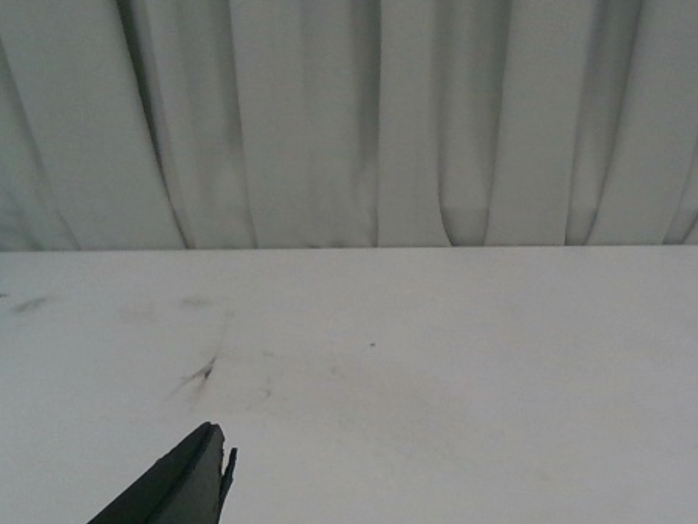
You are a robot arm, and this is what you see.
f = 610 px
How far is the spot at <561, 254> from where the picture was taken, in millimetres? 691 millimetres
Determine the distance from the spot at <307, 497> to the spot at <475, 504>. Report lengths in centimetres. 11.4 centimetres
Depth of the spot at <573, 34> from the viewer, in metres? 0.544 metres
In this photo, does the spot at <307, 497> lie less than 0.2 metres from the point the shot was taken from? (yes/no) no
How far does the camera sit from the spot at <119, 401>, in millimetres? 510 millimetres
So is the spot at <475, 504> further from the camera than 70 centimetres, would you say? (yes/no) no
